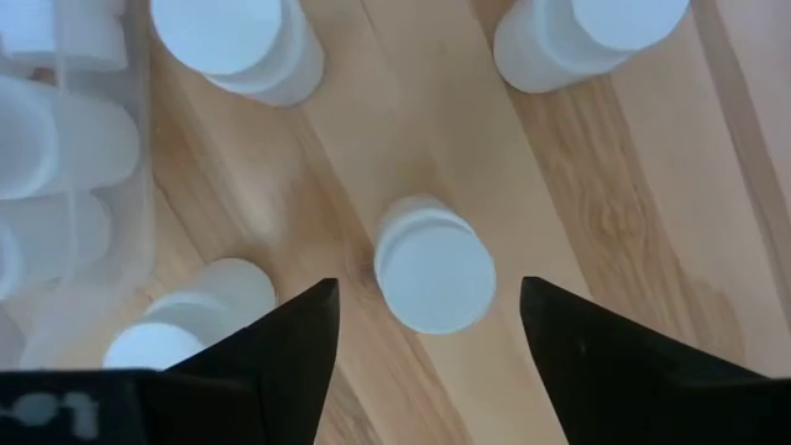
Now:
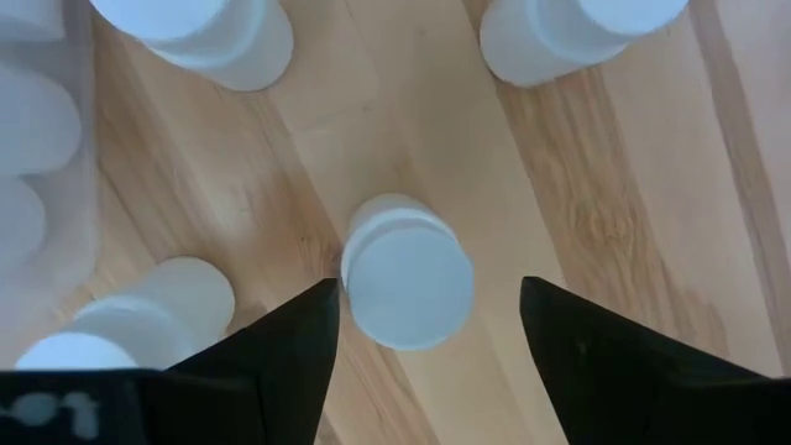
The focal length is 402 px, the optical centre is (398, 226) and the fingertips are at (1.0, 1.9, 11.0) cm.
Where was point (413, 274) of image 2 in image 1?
[440, 267]
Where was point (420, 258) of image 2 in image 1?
[447, 253]
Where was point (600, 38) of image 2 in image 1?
[599, 52]
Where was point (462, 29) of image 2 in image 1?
[478, 42]
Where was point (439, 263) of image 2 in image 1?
[464, 257]
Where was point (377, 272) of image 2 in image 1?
[407, 267]
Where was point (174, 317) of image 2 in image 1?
[228, 310]
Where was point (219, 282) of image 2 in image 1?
[261, 280]
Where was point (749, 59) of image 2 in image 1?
[753, 61]
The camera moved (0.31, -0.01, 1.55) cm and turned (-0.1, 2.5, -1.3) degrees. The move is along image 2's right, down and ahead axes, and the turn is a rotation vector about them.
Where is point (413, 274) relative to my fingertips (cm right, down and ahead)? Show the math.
Match in image 1: (440, 267)
Lens distortion: small
Corrected for the turn = (440, 267) rotated by (0.1, -2.5, 1.3) degrees = (421, 267)
Parallax in x = 421 - 413 = 8 px, too small to triangulate
Depth ≈ 10.9 cm
Right of the camera = (x - centre x) · depth / focal length = (413 - 398) · 10.9 / 402 = 0.4 cm
Down from the camera = (y - centre y) · depth / focal length = (274 - 226) · 10.9 / 402 = 1.3 cm
From the fingertips = (right, down, depth) - fingertips = (0.4, 1.3, 10.9) - (1.0, 1.9, 11.0) = (-0.6, -0.6, -0.1) cm
If I closed now, would that point be between the fingertips? yes
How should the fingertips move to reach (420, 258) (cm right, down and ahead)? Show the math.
Match in image 1: (447, 253)
Lens distortion: small
Corrected for the turn = (447, 253) rotated by (0.1, -2.5, 1.3) degrees = (429, 253)
Parallax in x = 429 - 420 = 9 px, too small to triangulate
Depth ≈ 10.8 cm
Right of the camera = (x - centre x) · depth / focal length = (420 - 398) · 10.8 / 402 = 0.6 cm
Down from the camera = (y - centre y) · depth / focal length = (258 - 226) · 10.8 / 402 = 0.9 cm
From the fingertips = (right, down, depth) - fingertips = (0.6, 0.9, 10.8) - (1.0, 1.9, 11.0) = (-0.4, -1.0, -0.2) cm
If I closed now, would that point be between the fingertips? maybe
